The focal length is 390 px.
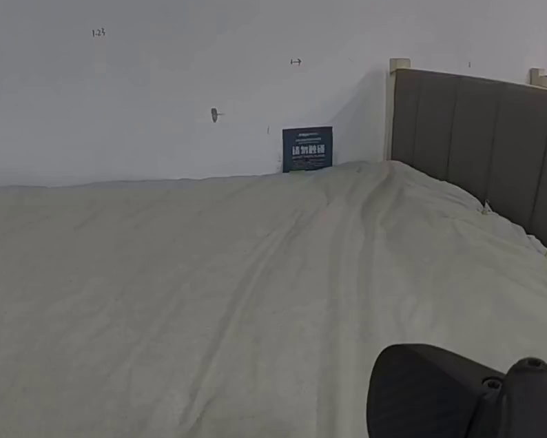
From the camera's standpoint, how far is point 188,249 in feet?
2.372

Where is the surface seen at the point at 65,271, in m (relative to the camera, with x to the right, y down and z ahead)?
(-0.356, 0.101, 0.612)

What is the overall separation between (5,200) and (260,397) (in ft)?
2.984

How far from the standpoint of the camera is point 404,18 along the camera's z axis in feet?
4.025

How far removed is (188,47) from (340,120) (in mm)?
558

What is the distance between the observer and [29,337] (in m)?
0.452

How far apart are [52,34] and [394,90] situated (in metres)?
1.092

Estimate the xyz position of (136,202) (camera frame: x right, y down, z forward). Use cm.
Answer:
(-34.7, -4.0, 95.5)

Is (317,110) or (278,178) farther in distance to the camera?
(317,110)

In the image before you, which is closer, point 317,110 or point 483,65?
point 317,110

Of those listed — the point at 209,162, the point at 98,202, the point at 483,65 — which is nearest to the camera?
the point at 98,202

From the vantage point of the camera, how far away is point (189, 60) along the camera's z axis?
1096mm

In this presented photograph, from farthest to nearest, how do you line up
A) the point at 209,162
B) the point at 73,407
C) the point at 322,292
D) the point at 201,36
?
the point at 209,162
the point at 201,36
the point at 322,292
the point at 73,407

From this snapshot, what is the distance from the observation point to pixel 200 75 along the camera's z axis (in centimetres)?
112.2

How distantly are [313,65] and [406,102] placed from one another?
318mm

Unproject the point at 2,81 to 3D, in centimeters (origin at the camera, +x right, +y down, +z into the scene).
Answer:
(-82.1, -42.2, 94.5)

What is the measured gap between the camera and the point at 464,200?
34.20 inches

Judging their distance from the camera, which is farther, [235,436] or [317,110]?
[317,110]

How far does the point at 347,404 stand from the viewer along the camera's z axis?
1.378 ft

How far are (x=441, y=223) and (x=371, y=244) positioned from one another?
184 millimetres

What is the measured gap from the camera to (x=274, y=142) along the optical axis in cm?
126.9

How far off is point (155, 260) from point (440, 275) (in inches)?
19.50

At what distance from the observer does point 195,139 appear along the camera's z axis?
3.919ft
